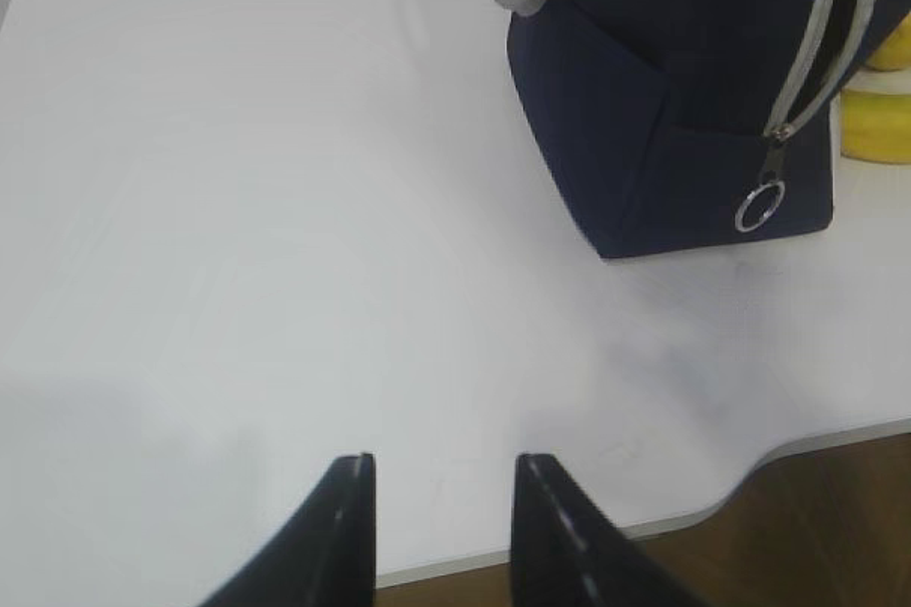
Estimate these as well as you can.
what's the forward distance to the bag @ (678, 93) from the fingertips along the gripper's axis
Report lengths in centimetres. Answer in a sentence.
The bag @ (678, 93) lies ahead of the gripper tips, along the gripper axis, by 24.3 cm.
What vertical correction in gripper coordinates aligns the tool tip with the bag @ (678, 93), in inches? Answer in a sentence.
The TCP, moving up or down in the gripper's own frame to center on the bag @ (678, 93), needs to go 1.9 in up.
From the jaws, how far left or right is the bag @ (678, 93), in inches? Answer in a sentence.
The left/right displacement of the bag @ (678, 93) relative to the tool tip is 4.2 in to the right.
